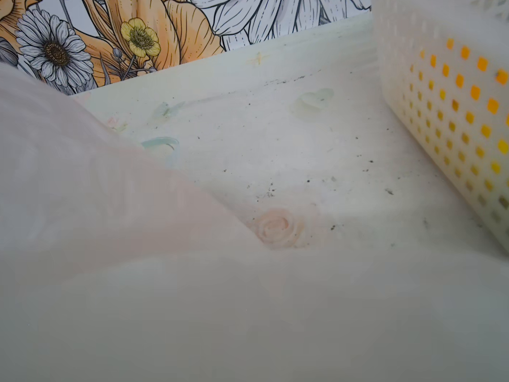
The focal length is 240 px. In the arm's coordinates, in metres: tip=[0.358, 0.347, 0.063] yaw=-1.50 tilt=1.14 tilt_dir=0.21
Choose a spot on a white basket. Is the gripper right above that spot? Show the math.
White basket: at (486, 41)
Going straight down, the gripper lands at: (263, 360)
Offset right in the image ~ 0.101 m
Offset up in the image ~ 0.073 m
Image right, in the arm's axes = (cos(yaw), sin(yaw)) = (cos(-1.50), sin(-1.50)) = (0.071, -0.997)
Image up, in the arm's axes = (-sin(yaw), cos(yaw)) = (0.997, 0.071)
Move = offset right * image right + offset up * image up = 0.101 * (0.071, -0.997) + 0.073 * (0.997, 0.071) = (0.080, -0.096) m
Target = tip + move = (0.358, 0.347) + (0.080, -0.096) = (0.438, 0.251) m
Distance to move = sqrt(0.080**2 + (-0.096)**2) = 0.125 m
Lined up (within 0.02 m)? 0.125 >= 0.02, so no
